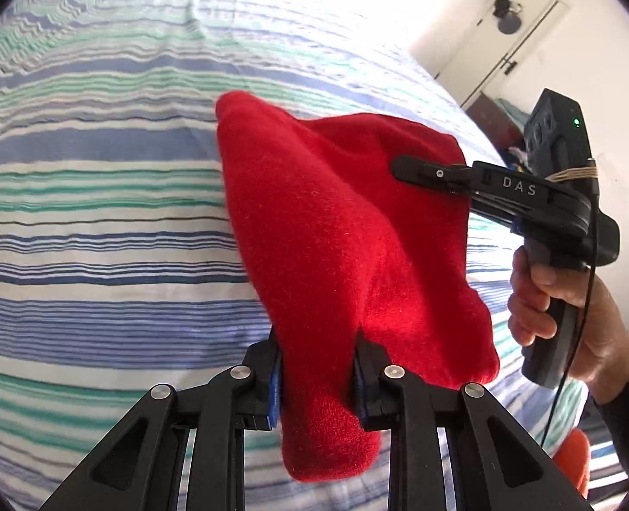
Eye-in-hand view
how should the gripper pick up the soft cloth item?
pinch a fold and lift gently
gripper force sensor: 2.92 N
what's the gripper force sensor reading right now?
the gripper force sensor reads 2.92 N.
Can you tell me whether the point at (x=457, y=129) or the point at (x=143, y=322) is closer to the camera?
The point at (x=143, y=322).
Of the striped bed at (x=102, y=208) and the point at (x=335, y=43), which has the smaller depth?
The striped bed at (x=102, y=208).
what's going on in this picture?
a black gripper is at the edge of a red piece of fabric on a striped bed, while a hand on the right holds another black gripper device over it.
